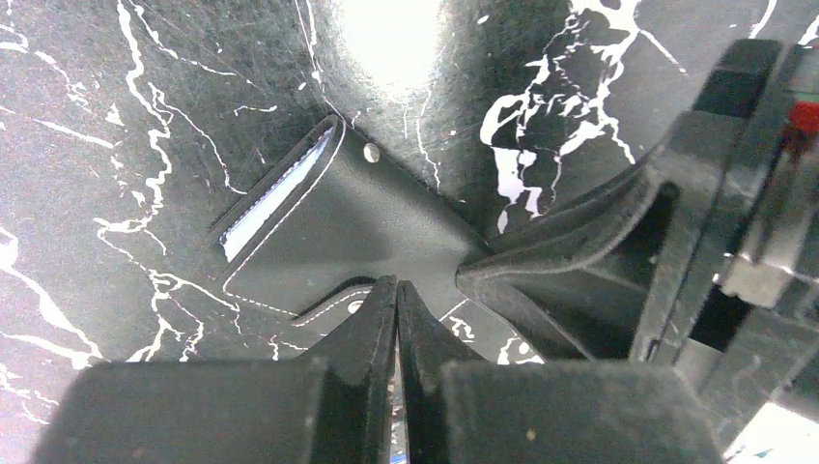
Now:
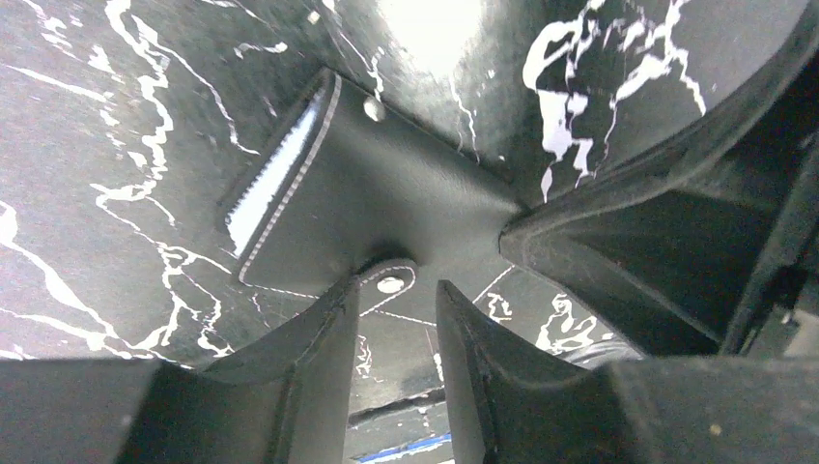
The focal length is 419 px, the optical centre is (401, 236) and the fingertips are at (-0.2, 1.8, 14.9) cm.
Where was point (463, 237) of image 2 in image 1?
[428, 268]
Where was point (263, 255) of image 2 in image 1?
[251, 268]
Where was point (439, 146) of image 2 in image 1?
[419, 187]
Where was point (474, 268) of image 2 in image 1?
[437, 295]
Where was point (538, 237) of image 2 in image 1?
[486, 280]
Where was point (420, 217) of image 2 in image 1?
[395, 247]
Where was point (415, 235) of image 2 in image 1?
[388, 262]
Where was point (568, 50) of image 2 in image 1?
[518, 115]
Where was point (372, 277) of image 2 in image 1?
[343, 299]
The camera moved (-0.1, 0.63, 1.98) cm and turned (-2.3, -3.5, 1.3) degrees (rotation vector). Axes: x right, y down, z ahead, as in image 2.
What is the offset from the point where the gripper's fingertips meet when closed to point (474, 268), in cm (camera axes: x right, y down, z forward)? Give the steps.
Same point in image 1: (437, 295)
Lens distortion: small
Without the rotation = (437, 295) rotated by (2.3, 3.5, -1.3) degrees = (464, 277)
Shift in x = 464 − 474 = -10 px
Pixels from centre = 464 − 401 = 63 px
Depth = (focal length × move right − pixels from centre × move ahead) ÷ shift = (419 × (-0.1) − 63 × 1.98) ÷ (-10) = (-41.9 − 124.74) ÷ (-10) = -166.64 ÷ (-10) = 16.7 cm
Right of the camera = (x − centre x) × depth ÷ focal length = (474 − 401) × 16.7 ÷ 419 = 2.9 cm
Down from the camera = (y − centre y) × depth ÷ focal length = (268 − 236) × 16.7 ÷ 419 = 1.3 cm
Offset = (right, down, depth) − fingertips = (2.9, 1.3, 16.7) − (-0.2, 1.8, 14.9) = (3.1, -0.5, 1.8) cm
Between the fingers? no
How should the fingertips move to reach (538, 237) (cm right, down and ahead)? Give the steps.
Same point in image 1: (486, 280)
Lens distortion: too large to triangulate
Depth by eye ≈ 14.2 cm
Right of the camera = (x − centre x) × depth ÷ focal length = (538 − 401) × 14.2 ÷ 419 = 4.6 cm
Down from the camera = (y − centre y) × depth ÷ focal length = (237 − 236) × 14.2 ÷ 419 = 0.0 cm
Offset = (right, down, depth) − fingertips = (4.6, 0.0, 14.2) − (-0.2, 1.8, 14.9) = (4.8, -1.8, -0.7) cm
Between the fingers? maybe
